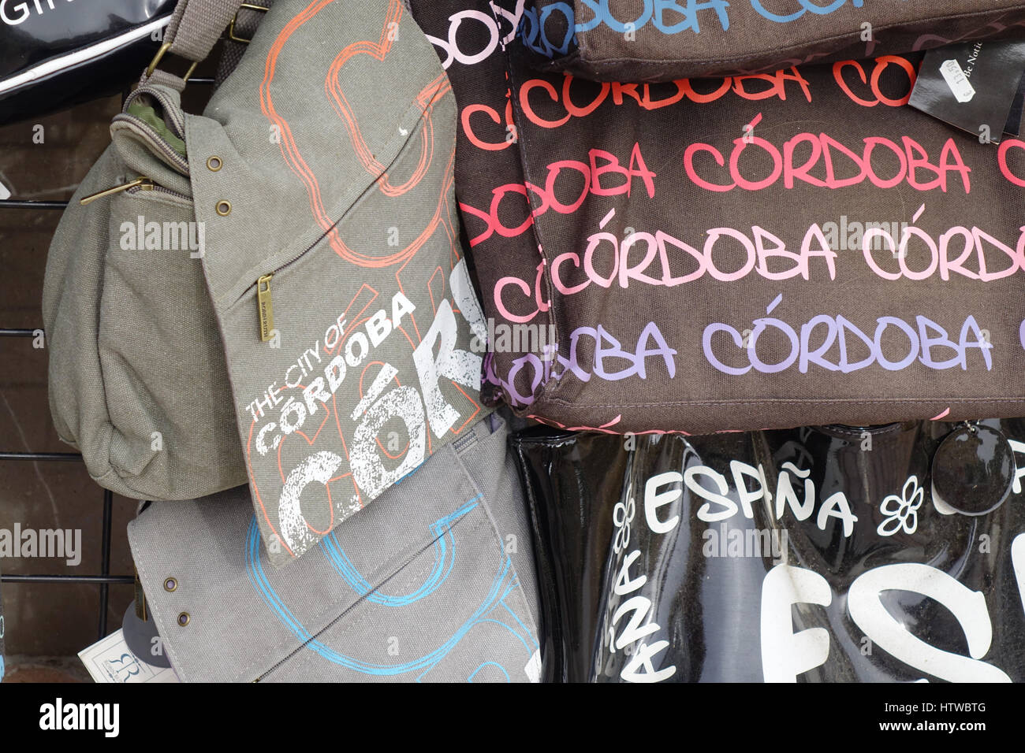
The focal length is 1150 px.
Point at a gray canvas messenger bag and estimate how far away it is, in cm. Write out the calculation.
Pixel: (355, 583)
Endpoints: (147, 605), (531, 565)
Size in the image = √((531 − 147)² + (605 − 565)²) = 386 px
True size ≈ 25.7 cm
Depth = focal length × true size / size in the image = 1150 × 25.7 / 386 = 76.6 cm
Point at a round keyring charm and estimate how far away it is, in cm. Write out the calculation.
Pixel: (973, 470)
Endpoints: (956, 511), (989, 428)
Size in the image = √((989 − 956)² + (511 − 428)²) = 89 px
True size ≈ 6.4 cm
Depth = focal length × true size / size in the image = 1150 × 6.4 / 89 = 82.7 cm
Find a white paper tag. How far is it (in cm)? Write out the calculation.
Pixel: (121, 663)
Endpoints: (80, 650), (180, 680)
Size in the image = √((180 − 80)² + (680 − 650)²) = 104 px
True size ≈ 7.2 cm
Depth = focal length × true size / size in the image = 1150 × 7.2 / 104 = 79.6 cm
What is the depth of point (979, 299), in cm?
76.7
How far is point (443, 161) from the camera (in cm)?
75.1
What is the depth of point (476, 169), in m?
0.774
